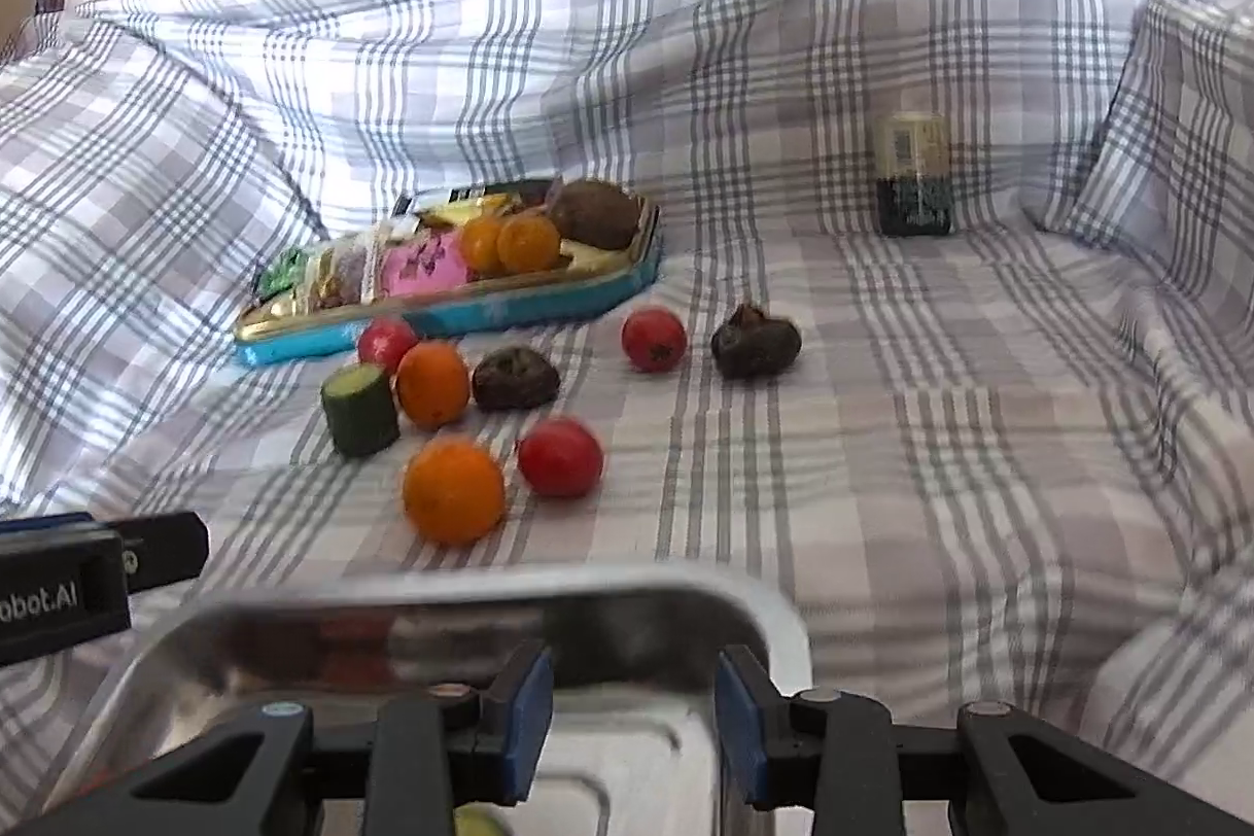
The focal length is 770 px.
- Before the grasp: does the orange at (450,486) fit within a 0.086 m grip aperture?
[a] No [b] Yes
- b
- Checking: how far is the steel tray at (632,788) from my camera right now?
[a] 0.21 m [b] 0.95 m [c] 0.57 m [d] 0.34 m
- a
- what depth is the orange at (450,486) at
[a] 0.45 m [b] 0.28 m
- b
